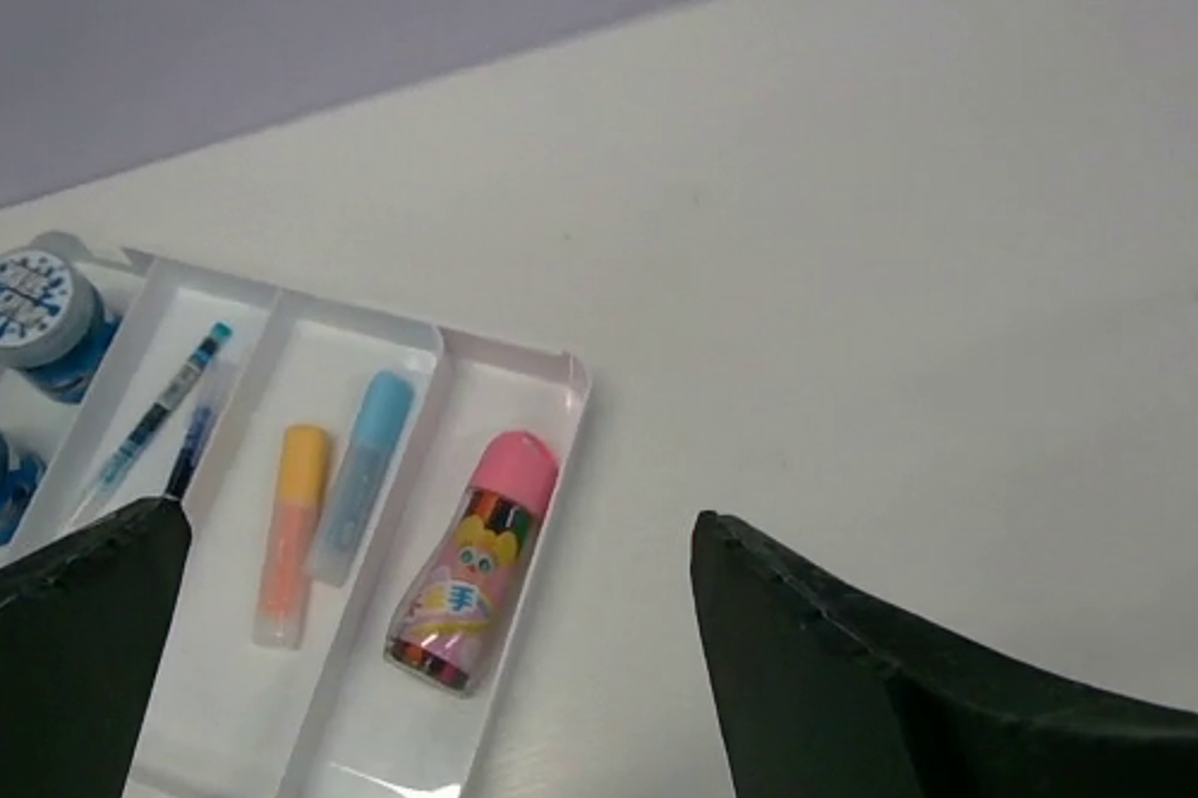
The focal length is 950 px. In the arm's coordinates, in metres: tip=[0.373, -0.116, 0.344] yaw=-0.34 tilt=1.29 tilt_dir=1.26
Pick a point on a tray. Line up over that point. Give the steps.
Tray: at (312, 746)
Spot straight below the gripper: (524, 732)
Gap right in the picture ≈ -0.103 m
Gap up in the picture ≈ -0.008 m
Picture right, in the arm's axes = (cos(yaw), sin(yaw)) = (cos(-0.34), sin(-0.34)) = (0.943, -0.333)
Picture up, in the arm's axes = (-sin(yaw), cos(yaw)) = (0.333, 0.943)
Move = gap right × picture right + gap up × picture up = -0.103 × (0.943, -0.333) + (-0.008) × (0.333, 0.943) = (-0.100, 0.027) m
New position = tip + move = (0.373, -0.116) + (-0.100, 0.027) = (0.273, -0.089) m
Length of the move = √((-0.100)² + 0.027²) = 0.104 m
Lined up already (within 0.02 m)? 0.104 ≥ 0.02, so no
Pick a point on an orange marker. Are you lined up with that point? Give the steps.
Orange marker: at (307, 446)
Spot straight below the gripper: (524, 732)
Gap right in the picture ≈ -0.113 m
Gap up in the picture ≈ 0.143 m
Picture right, in the arm's axes = (cos(yaw), sin(yaw)) = (cos(-0.34), sin(-0.34)) = (0.943, -0.333)
Picture up, in the arm's axes = (-sin(yaw), cos(yaw)) = (0.333, 0.943)
Move = gap right × picture right + gap up × picture up = -0.113 × (0.943, -0.333) + 0.143 × (0.333, 0.943) = (-0.059, 0.172) m
New position = tip + move = (0.373, -0.116) + (-0.059, 0.172) = (0.314, 0.056) m
Length of the move = √((-0.059)² + 0.172²) = 0.182 m
Lined up (within 0.02 m)? 0.182 ≥ 0.02, so no
